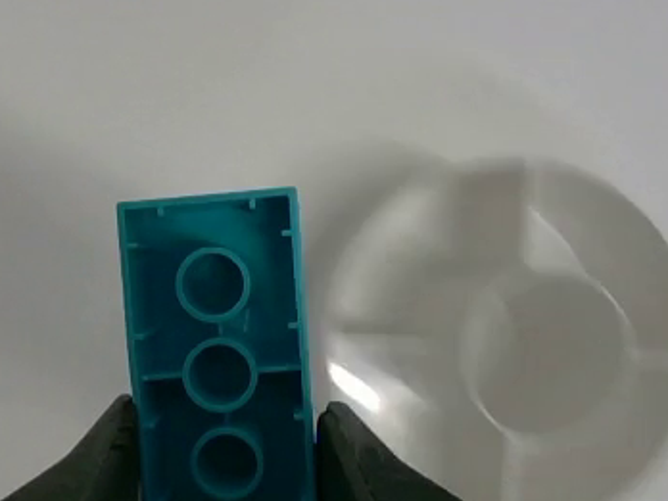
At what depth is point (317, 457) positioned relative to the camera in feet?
0.422

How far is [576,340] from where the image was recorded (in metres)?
0.318

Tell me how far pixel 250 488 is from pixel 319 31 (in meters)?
0.297

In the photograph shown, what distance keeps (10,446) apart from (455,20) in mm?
304

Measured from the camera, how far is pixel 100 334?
0.352 meters

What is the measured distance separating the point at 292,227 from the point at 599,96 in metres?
0.323

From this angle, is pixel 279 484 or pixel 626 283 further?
pixel 626 283

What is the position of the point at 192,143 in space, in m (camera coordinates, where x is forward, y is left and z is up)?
(0.365, 0.069, 0.052)

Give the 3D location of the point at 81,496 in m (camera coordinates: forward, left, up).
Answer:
(0.089, 0.031, -0.030)

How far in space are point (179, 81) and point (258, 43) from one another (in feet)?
0.141

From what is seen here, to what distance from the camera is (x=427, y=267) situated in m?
0.369

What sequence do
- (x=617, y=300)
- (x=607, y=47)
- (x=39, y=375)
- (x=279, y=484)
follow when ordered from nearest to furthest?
(x=279, y=484), (x=617, y=300), (x=39, y=375), (x=607, y=47)

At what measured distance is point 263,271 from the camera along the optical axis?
0.128 meters

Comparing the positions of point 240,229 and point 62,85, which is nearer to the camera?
point 240,229

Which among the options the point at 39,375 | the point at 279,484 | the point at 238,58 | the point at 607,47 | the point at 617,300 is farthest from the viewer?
the point at 607,47

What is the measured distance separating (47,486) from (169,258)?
1.83 inches

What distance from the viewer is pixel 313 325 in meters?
0.369

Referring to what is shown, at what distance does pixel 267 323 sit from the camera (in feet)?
0.419

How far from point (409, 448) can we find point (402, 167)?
137 millimetres

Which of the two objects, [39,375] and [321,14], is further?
[321,14]

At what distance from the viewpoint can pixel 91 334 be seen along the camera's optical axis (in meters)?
0.352

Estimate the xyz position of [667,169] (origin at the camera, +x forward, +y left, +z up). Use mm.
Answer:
(415, -171, 41)

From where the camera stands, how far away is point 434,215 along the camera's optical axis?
37.0 centimetres
